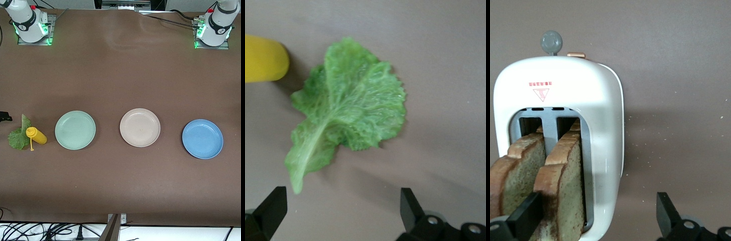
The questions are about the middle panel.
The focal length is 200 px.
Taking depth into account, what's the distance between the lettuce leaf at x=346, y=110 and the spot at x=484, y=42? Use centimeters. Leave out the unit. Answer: 14.0
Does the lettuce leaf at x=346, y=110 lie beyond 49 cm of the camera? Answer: no
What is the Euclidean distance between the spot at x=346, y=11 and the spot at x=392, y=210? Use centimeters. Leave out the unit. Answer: 23.3
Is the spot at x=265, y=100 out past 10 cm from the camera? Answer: yes
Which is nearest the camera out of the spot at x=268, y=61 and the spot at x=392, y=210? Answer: spot at x=268, y=61
